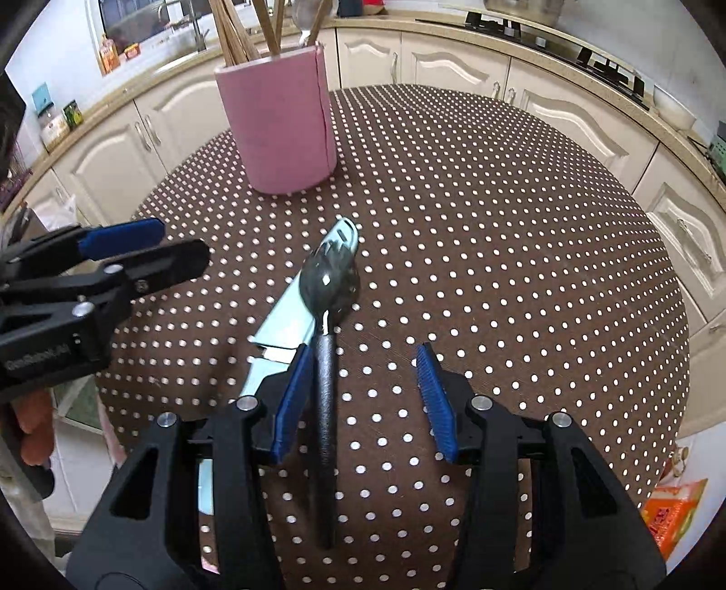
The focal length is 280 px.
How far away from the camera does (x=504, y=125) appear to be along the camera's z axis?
10.91 inches

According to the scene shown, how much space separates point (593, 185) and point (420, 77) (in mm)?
750

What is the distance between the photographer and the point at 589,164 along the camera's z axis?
241mm

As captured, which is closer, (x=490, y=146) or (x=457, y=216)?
(x=457, y=216)

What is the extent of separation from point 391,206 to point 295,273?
8.3 cm

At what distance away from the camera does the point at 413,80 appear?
749mm

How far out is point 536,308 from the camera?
5.65 inches

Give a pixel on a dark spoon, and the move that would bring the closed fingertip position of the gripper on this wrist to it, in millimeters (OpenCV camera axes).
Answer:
(328, 282), offset (-21, -35, 20)

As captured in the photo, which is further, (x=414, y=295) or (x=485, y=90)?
(x=485, y=90)

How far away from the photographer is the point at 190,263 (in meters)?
0.106

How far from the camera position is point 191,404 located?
0.120 m

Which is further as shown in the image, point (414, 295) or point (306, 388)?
point (414, 295)

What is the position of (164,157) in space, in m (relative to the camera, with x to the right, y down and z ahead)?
(-0.780, -0.477, 0.803)

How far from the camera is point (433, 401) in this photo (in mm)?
91

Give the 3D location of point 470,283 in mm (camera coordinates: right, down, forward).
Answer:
(62, 2, 156)

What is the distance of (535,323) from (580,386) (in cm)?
4.8

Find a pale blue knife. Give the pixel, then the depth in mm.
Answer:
[291, 318], 143 mm

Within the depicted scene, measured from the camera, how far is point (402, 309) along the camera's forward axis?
0.149m

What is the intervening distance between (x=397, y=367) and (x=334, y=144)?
178mm

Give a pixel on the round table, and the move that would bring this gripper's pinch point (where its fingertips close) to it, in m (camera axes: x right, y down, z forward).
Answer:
[499, 191], offset (0.110, -0.110, 0.075)
